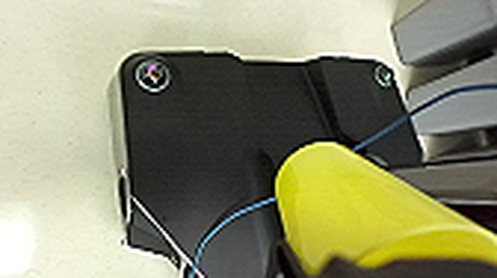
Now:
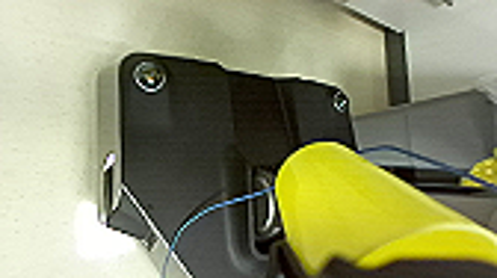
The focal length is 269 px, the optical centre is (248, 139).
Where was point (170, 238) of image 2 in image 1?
[192, 251]
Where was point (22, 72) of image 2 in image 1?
[46, 97]
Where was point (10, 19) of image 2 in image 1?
[32, 48]
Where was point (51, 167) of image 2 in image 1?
[82, 187]
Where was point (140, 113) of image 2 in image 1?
[146, 117]
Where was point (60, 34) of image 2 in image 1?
[78, 55]
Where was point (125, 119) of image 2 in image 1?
[130, 125]
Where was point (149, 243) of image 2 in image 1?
[178, 261]
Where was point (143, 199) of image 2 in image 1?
[157, 212]
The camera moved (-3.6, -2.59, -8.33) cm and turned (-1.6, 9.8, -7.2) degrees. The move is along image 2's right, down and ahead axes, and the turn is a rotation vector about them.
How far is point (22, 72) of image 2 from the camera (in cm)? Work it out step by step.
Match in image 1: (46, 97)
Lens distortion: small
Corrected for the turn = (46, 97) rotated by (1.6, -9.8, 7.2) degrees = (-30, 49)
Parallax in x = -30 - 22 = -52 px
Pixels from centre = -30 - 248 = -278 px
Depth = (focal length × move right - pixels from centre × move ahead) / parallax = (269 × (-3.6) - (-278) × (-8.33)) / (-52) = (-968.4 - 2315.74) / (-52) = -3284.14 / (-52) = 63.2 cm
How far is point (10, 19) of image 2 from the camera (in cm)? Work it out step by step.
Match in image 1: (32, 48)
Lens distortion: small
Corrected for the turn = (32, 48) rotated by (1.6, -9.8, 7.2) degrees = (-43, -12)
Parallax in x = -43 - 10 = -53 px
Pixels from centre = -43 - 248 = -291 px
Depth = (focal length × move right - pixels from centre × move ahead) / parallax = (269 × (-3.6) - (-291) × (-8.33)) / (-53) = (-968.4 - 2424.03) / (-53) = -3392.43 / (-53) = 64.0 cm
